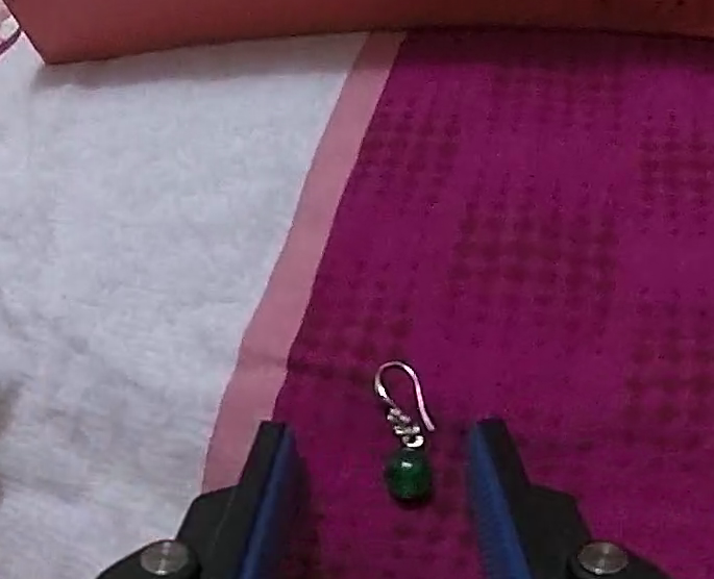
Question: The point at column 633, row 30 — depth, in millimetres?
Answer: I'd estimate 165 mm.

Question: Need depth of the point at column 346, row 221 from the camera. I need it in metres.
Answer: Looks like 0.153 m.

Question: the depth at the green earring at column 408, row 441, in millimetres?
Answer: About 122 mm from the camera.

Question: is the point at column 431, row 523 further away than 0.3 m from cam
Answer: no

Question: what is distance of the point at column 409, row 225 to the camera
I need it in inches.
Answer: Close to 5.8 in.

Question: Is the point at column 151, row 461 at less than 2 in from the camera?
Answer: no

